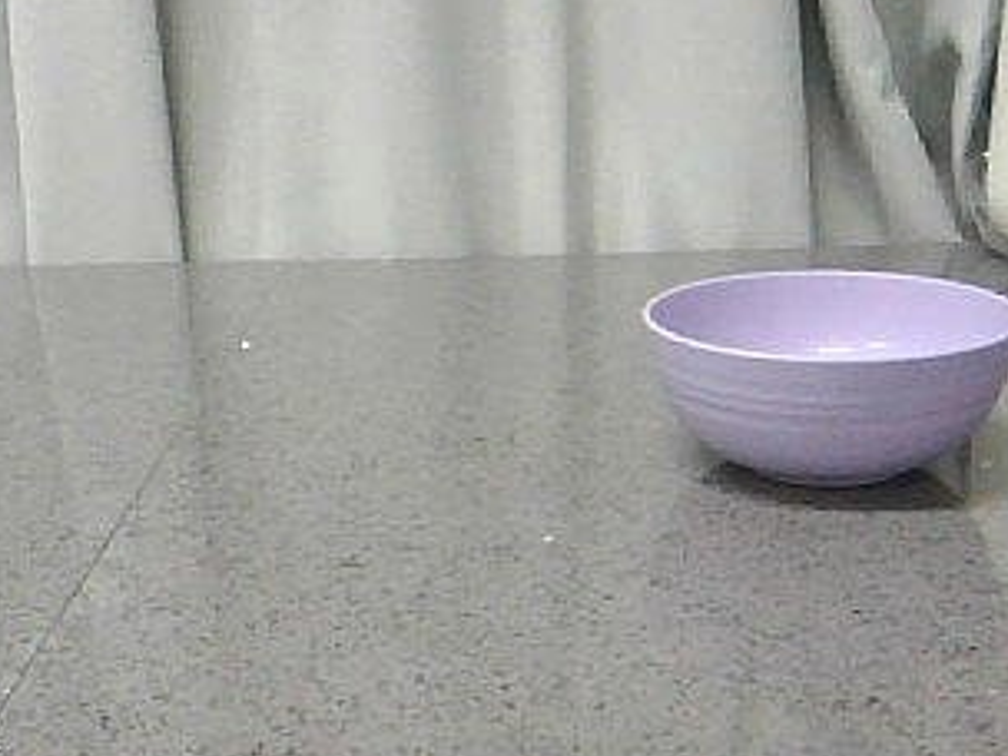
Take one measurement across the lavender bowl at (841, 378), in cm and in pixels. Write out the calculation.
Physical span ≈ 11.4 cm
Opposite edges: (664, 378), (1006, 378)
Span in pixels = 1006 − 664 = 342 px
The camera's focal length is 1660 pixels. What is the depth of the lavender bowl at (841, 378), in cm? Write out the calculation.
Distance from the camera = focal length × physical span / span in pixels = 1660 × 11.4 / 342 = 55.3 cm
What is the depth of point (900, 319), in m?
0.644
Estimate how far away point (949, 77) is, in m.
0.999
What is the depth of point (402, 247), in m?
1.013
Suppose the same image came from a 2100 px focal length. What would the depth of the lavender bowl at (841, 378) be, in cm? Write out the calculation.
Distance from the camera = focal length × physical span / span in pixels = 2100 × 11.4 / 342 = 70.0 cm
